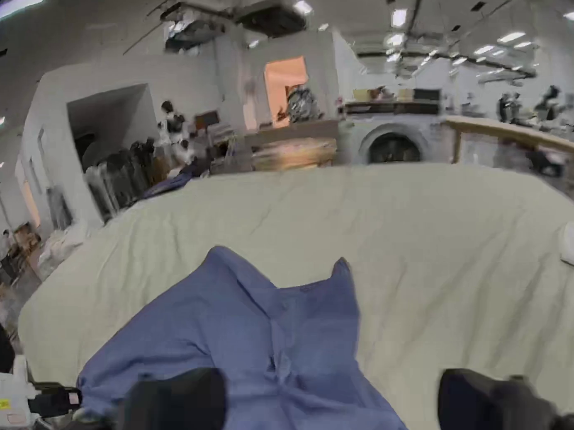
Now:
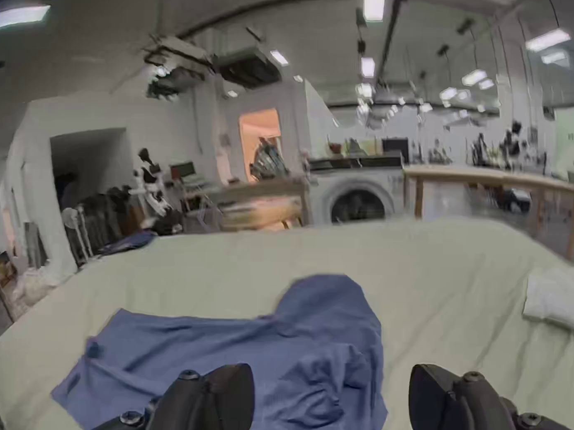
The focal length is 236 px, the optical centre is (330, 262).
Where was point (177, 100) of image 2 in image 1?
[198, 52]
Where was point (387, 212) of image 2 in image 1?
[423, 156]
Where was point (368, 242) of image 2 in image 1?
[413, 181]
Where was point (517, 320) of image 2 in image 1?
[553, 261]
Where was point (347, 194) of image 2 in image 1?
[383, 138]
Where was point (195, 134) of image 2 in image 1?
[218, 84]
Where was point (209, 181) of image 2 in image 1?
[235, 128]
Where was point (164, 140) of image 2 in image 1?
[186, 92]
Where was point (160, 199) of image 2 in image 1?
[185, 148]
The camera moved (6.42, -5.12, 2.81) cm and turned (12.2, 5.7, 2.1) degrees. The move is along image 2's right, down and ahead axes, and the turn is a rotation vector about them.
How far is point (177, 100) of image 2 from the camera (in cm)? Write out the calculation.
Same point in image 1: (198, 52)
Lens distortion: too large to triangulate
Depth ~ 439.3 cm
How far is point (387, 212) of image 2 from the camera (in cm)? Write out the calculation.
Same point in image 1: (423, 156)
Lens distortion: too large to triangulate
Depth ~ 145.6 cm
